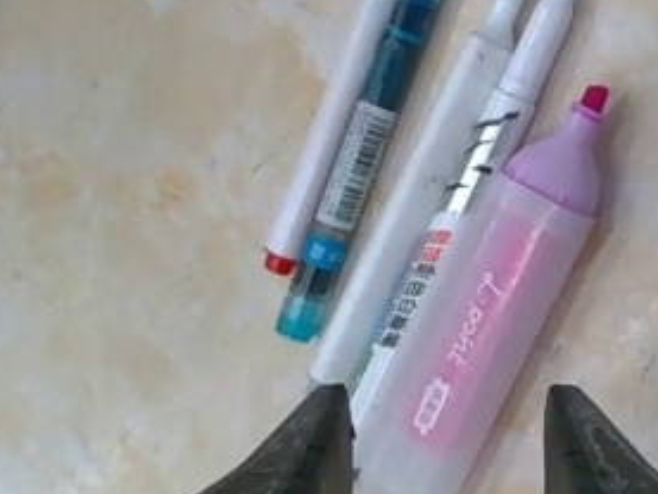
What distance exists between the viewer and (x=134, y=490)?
289mm

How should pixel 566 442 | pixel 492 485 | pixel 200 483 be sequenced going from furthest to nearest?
pixel 200 483 → pixel 492 485 → pixel 566 442

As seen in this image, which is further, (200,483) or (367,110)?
(200,483)

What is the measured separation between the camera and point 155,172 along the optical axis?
286 millimetres

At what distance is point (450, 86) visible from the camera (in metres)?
0.223

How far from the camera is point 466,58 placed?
221mm

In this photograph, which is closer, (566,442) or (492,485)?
(566,442)

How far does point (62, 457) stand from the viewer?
304 mm

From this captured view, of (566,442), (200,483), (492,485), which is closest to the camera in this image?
(566,442)

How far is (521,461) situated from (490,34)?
0.094 meters

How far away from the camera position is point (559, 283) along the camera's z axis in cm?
21.1

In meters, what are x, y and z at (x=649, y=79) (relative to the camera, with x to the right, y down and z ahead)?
(0.067, -0.035, 0.209)

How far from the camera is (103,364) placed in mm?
296

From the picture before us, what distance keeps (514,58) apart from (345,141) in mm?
45

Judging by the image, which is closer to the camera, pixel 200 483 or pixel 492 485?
pixel 492 485

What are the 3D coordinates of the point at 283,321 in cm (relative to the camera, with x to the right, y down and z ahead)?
(-1.0, 1.8, 25.2)

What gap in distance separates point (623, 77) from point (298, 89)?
0.276 ft

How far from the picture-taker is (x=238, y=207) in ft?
0.885

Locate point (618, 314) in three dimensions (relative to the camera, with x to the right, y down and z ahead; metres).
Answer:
(0.062, 0.014, 0.212)

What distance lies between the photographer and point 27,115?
0.314 metres

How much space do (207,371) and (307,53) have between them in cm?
8.6

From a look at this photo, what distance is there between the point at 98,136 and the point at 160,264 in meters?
0.042

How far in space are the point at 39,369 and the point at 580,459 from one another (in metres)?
0.231
